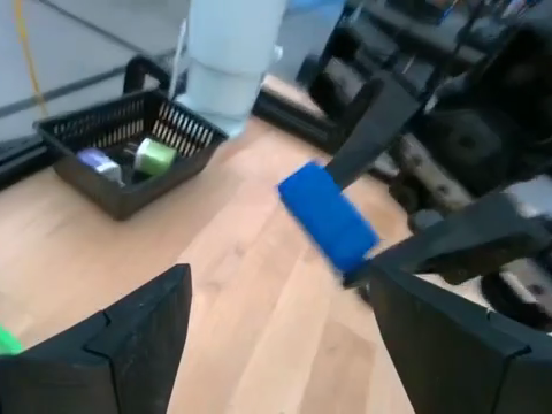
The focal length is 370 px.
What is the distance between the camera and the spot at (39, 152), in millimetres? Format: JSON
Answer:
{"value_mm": 320}
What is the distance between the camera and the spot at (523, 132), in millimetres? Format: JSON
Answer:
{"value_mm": 179}
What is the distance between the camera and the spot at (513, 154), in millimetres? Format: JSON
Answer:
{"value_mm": 181}
